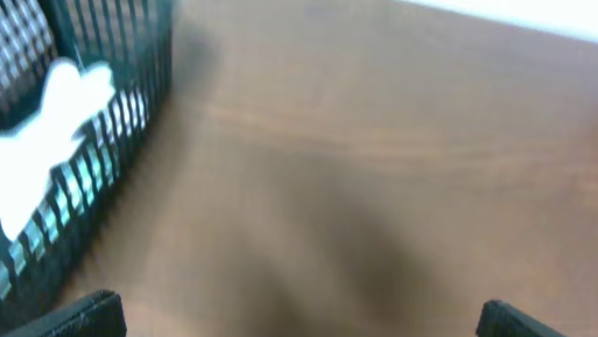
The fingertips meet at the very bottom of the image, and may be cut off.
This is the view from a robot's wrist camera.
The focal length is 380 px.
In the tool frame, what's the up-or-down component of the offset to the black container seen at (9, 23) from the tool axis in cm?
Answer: 6.6 centimeters up
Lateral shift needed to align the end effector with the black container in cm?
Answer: 22.2 centimeters to the left
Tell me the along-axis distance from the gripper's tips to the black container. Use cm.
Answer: ~24.0 centimeters
